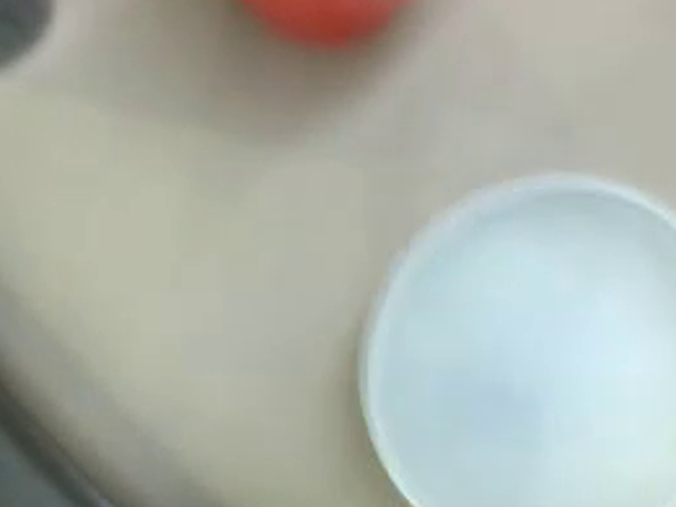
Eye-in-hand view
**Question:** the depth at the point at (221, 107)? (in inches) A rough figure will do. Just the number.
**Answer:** 13

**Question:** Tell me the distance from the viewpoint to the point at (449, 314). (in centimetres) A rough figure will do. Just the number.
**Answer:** 30

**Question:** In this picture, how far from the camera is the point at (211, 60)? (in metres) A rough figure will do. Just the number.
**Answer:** 0.32

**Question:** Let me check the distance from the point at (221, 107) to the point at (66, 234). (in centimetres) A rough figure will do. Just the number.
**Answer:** 7

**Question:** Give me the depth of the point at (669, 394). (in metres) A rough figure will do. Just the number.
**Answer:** 0.31

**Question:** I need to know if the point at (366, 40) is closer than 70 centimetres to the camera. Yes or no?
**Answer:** Yes

